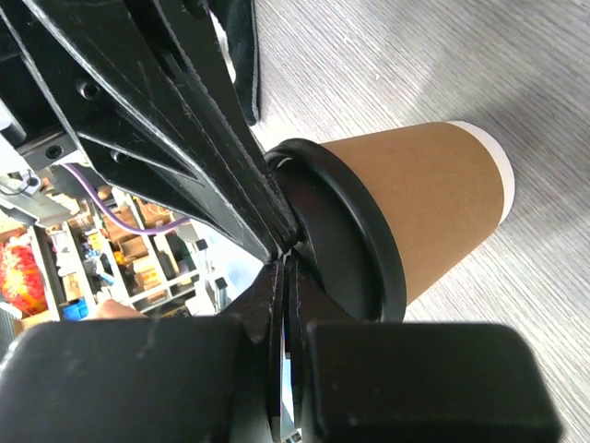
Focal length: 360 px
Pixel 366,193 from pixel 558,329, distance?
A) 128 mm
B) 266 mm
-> A) 128 mm
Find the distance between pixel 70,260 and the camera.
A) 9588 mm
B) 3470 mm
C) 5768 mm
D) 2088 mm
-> B) 3470 mm
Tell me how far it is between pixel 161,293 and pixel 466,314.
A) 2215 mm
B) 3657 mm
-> B) 3657 mm
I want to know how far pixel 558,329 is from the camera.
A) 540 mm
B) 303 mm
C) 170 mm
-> C) 170 mm
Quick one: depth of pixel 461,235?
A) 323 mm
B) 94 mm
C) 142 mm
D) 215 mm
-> C) 142 mm
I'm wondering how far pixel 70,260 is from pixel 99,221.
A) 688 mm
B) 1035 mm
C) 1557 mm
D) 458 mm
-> D) 458 mm
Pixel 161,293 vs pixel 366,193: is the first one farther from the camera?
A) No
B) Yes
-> B) Yes
